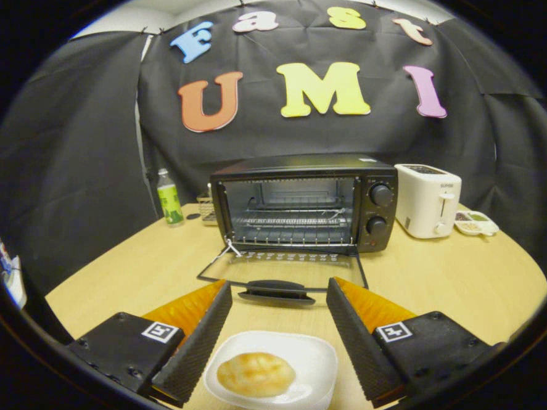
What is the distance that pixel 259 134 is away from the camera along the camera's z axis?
698 mm

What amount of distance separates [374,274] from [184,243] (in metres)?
0.437

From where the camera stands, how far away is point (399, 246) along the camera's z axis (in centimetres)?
35.6

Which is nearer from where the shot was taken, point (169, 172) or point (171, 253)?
point (171, 253)

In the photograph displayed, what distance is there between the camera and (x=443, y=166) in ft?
1.923

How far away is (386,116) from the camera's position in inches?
23.12

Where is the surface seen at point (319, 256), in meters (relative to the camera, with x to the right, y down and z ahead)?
(0.090, 0.117, 0.372)

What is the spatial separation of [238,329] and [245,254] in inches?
8.11

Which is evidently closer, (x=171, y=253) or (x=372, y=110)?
(x=171, y=253)

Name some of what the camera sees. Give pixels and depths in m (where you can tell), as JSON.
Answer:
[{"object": "white plate", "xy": [313, 364]}, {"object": "bread roll", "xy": [256, 373]}, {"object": "white toaster", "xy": [427, 200], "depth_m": 0.321}, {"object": "green bottle", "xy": [169, 198], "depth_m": 0.525}, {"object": "toaster oven", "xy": [307, 205]}]

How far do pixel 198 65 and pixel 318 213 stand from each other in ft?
2.992

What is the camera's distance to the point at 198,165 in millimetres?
770

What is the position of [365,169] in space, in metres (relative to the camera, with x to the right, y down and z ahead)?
(0.143, -0.064, 0.281)

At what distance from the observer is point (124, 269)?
32.6 centimetres

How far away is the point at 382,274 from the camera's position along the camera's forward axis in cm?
29.0

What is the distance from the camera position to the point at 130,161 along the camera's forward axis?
0.704 metres

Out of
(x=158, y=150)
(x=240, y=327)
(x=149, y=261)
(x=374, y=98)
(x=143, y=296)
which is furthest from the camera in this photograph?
(x=158, y=150)

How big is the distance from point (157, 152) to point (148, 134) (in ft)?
0.379
